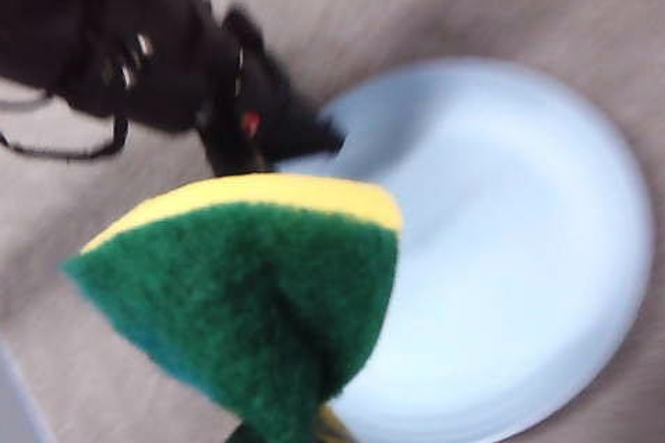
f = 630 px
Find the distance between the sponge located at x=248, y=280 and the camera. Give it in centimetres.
9.2 centimetres.

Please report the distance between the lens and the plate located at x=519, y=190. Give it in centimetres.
I'd say 32.7 centimetres.

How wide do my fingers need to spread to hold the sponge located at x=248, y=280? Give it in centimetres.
Approximately 4.2 centimetres.

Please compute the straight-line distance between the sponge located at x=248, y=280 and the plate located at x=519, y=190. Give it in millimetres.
I get 271 millimetres.

